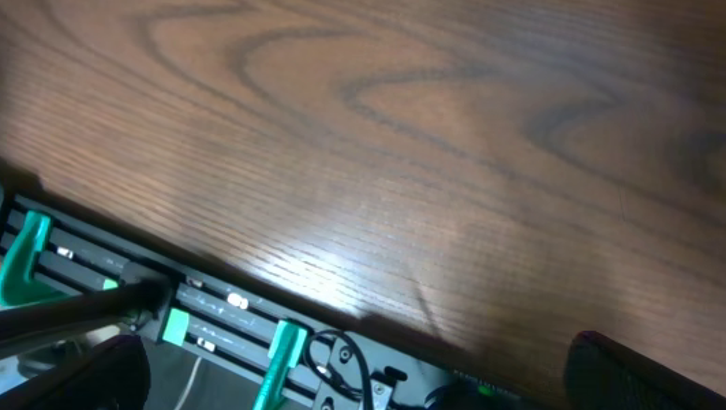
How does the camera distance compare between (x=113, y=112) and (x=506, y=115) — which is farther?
(x=113, y=112)

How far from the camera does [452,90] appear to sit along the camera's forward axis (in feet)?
1.046

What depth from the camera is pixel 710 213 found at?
0.939ft

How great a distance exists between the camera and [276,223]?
0.338 m

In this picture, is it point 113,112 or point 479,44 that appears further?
point 113,112

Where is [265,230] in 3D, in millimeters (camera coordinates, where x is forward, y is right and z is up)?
(340, -75, -19)

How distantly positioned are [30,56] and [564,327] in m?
0.492

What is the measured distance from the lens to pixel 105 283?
1.118 ft

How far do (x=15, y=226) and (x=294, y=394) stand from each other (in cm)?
27.3

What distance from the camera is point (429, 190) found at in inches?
12.55

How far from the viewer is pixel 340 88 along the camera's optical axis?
334mm

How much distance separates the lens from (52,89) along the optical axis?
0.381m

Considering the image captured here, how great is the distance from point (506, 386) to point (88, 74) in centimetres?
41.7

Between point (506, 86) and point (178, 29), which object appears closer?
point (506, 86)

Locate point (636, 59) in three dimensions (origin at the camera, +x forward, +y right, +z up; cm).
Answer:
(29.8, 18.3, 9.7)

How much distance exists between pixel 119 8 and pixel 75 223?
0.186 metres

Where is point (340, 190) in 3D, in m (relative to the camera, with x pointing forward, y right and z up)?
(0.331, -0.017, 0.011)

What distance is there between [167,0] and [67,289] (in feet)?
0.822

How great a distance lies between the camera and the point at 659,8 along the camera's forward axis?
0.972ft

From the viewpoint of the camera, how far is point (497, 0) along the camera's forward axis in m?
0.316

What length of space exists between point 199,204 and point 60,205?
0.436ft
